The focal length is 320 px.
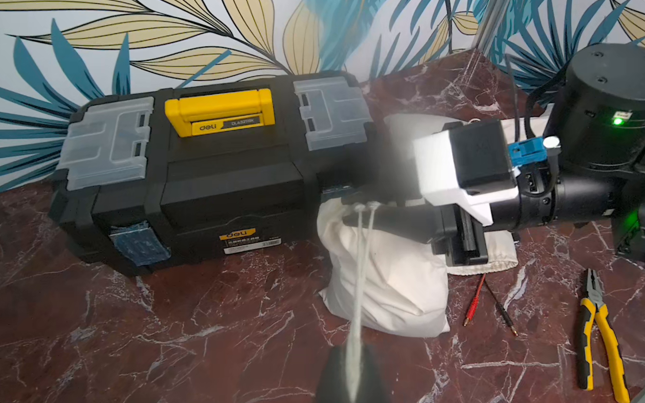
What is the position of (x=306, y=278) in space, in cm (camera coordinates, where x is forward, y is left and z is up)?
(52.2, 2.1, -11.2)

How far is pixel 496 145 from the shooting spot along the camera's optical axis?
0.151m

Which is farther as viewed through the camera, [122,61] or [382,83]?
[382,83]

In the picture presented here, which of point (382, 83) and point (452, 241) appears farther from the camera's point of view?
point (382, 83)

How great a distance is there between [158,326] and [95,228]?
0.558ft

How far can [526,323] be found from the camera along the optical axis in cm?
48.3

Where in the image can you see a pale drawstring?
(360, 277)

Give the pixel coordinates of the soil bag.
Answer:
(392, 291)

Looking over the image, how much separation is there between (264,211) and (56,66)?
1.210ft

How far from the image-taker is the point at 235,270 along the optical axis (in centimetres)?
52.8

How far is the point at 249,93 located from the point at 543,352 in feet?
1.753

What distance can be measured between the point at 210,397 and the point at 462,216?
397 millimetres

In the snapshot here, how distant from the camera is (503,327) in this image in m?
0.480

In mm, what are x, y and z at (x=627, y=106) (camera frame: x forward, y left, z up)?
(162, -171, 50)

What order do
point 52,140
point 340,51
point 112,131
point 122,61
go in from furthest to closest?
1. point 340,51
2. point 52,140
3. point 122,61
4. point 112,131

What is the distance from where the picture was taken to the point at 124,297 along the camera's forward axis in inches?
20.01

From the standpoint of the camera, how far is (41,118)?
0.536m

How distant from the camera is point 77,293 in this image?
0.513 meters

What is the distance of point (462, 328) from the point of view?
482 mm
